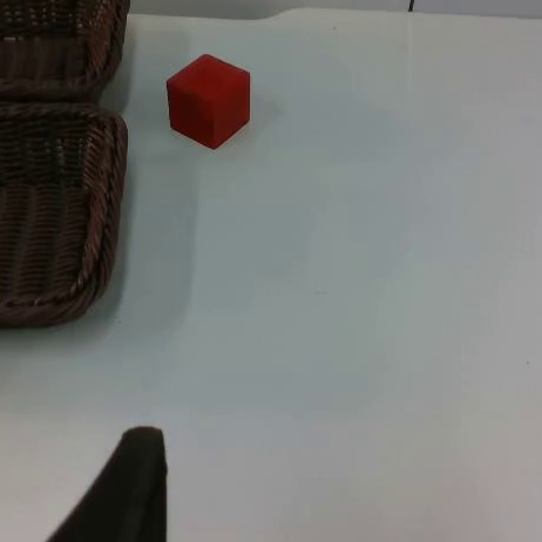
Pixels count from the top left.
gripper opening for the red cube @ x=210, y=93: 6.6 centimeters
